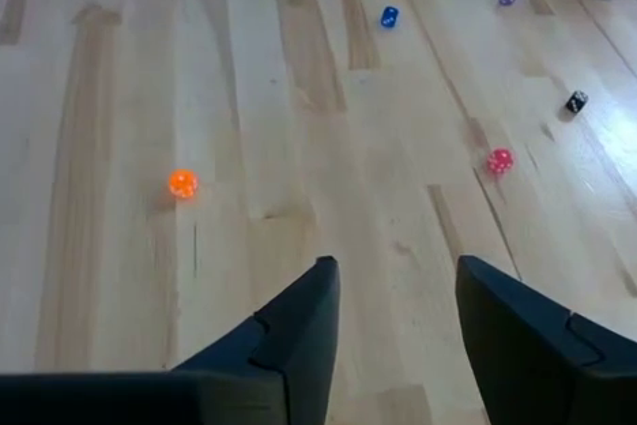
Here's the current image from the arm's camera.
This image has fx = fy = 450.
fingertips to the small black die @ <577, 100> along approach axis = 315 mm
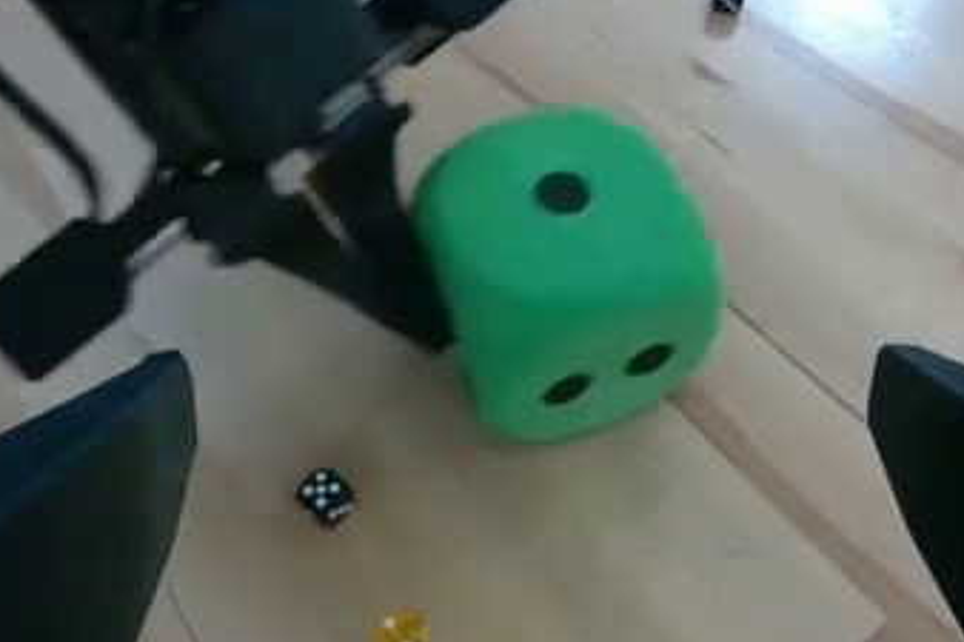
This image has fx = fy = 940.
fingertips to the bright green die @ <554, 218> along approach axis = 159 mm
